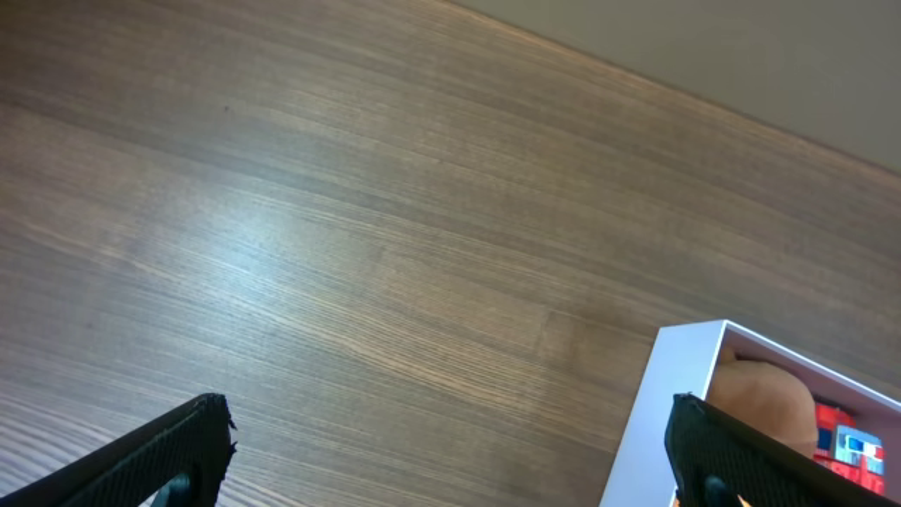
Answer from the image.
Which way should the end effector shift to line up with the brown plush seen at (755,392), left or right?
Confirmed: right.
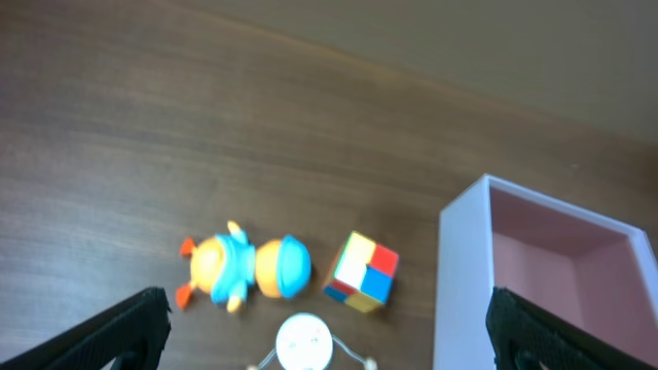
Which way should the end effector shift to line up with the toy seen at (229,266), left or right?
Confirmed: left.
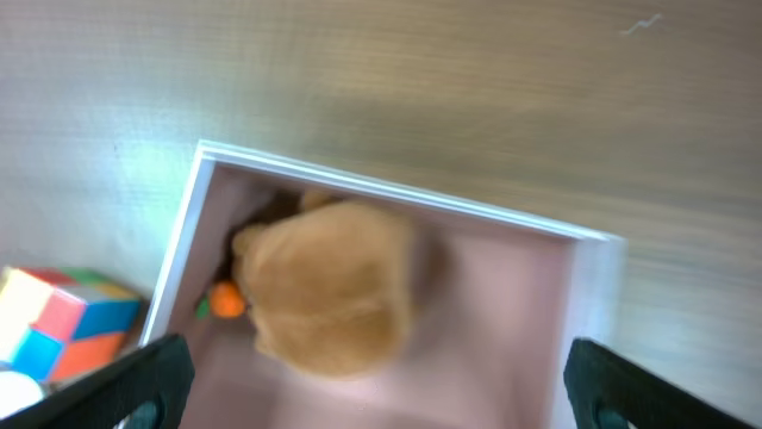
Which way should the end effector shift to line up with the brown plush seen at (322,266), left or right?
Confirmed: left.
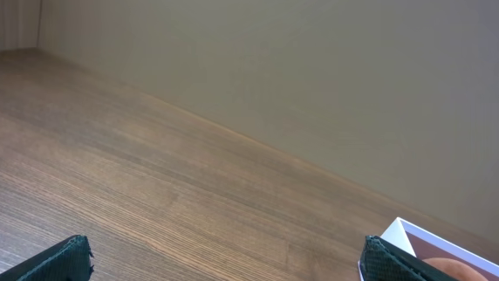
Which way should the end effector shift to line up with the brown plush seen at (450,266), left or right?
Confirmed: right.
